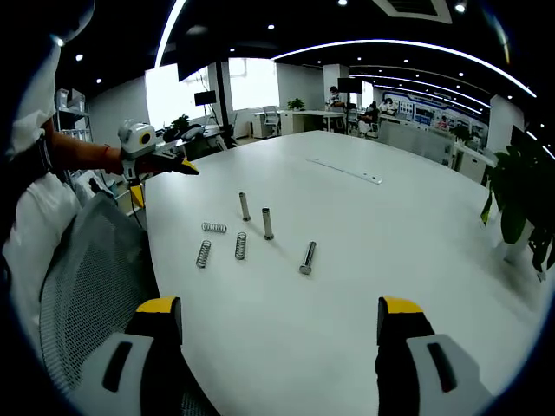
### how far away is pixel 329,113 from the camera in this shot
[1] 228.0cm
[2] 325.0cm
2

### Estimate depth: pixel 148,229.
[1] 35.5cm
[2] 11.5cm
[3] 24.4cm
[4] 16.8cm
1

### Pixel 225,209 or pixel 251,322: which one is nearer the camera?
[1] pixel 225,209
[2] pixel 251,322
2

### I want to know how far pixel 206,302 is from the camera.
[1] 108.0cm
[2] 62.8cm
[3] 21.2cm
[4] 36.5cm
3

